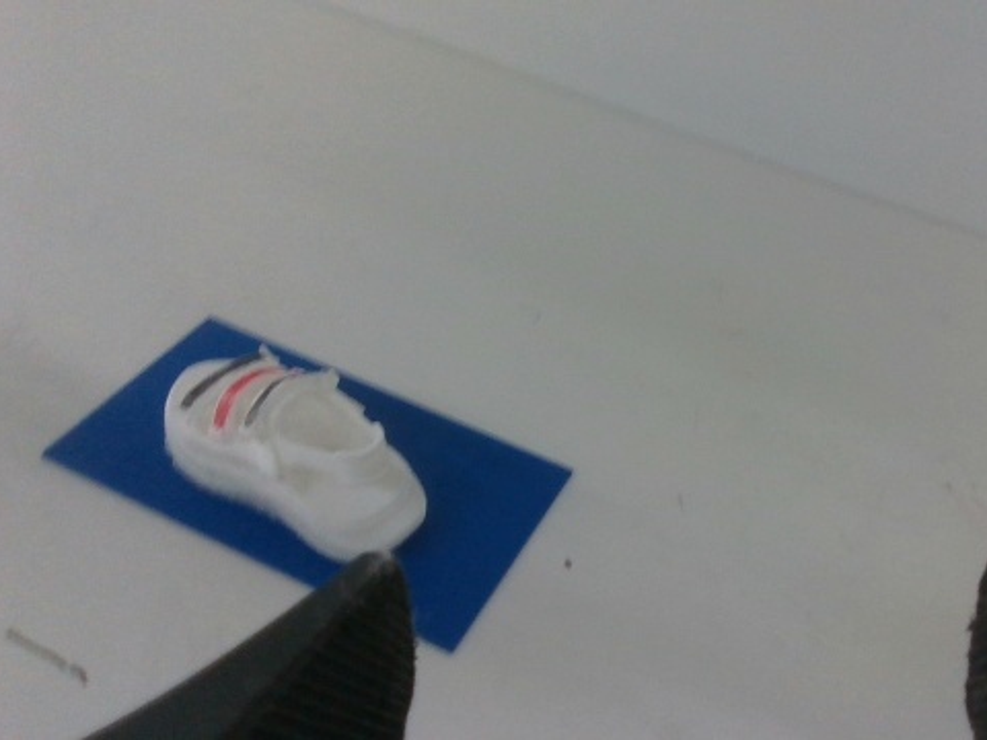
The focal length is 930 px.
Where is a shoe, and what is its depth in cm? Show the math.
Position in the image: (272, 440)
Edges: (176, 379), (423, 515)
Apparent size = sqrt((423 - 176)^2 + (515 - 379)^2) = 282 px
Real size ≈ 11.7 cm
Depth = focal length * real size / apparent size = 930 * 11.7 / 282 = 38.6 cm
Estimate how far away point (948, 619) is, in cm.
38.3
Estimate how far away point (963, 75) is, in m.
0.542
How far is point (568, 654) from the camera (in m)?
0.351
